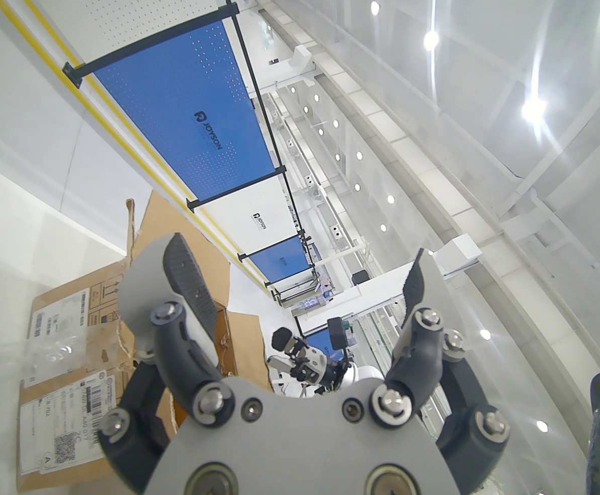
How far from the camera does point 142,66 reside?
5.096 feet

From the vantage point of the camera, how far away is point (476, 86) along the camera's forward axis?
380.4 cm

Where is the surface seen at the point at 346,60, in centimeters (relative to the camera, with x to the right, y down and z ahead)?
(134.3, -539.9, 662.9)

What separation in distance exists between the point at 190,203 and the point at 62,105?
1.364 m

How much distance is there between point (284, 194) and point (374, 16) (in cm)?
538.3

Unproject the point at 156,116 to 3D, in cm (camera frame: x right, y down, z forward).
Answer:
(-115.1, -105.1, 185.1)

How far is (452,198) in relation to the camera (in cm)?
493.1

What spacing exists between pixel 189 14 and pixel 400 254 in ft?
21.890

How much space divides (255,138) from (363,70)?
5.782 metres

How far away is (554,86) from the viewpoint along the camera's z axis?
2741 mm

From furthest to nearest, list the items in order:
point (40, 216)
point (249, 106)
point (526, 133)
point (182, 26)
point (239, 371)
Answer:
1. point (526, 133)
2. point (249, 106)
3. point (182, 26)
4. point (239, 371)
5. point (40, 216)

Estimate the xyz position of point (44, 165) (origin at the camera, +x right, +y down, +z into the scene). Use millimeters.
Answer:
(-1242, -396, 1083)

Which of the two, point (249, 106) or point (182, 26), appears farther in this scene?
point (249, 106)

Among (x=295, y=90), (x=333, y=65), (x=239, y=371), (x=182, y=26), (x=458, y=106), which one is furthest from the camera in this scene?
(x=295, y=90)

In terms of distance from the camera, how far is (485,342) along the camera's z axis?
4.881 m

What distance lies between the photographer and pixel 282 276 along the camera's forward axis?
4655 millimetres

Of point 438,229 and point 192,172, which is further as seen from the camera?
point 438,229

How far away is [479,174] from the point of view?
4.467 metres

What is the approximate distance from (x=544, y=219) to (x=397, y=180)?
3.127 meters

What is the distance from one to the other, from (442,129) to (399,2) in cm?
263.9

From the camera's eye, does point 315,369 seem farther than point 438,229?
No

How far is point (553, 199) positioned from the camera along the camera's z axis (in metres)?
3.412

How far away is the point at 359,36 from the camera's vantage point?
18.898 feet
